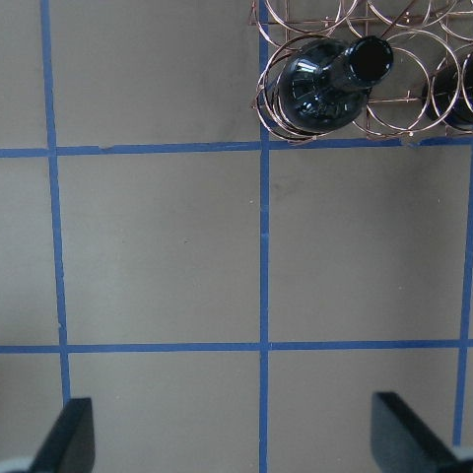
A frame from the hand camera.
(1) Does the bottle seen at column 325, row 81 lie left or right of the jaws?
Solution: Right, as far as I can tell.
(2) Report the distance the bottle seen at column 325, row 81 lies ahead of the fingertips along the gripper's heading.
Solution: 17.5 cm.
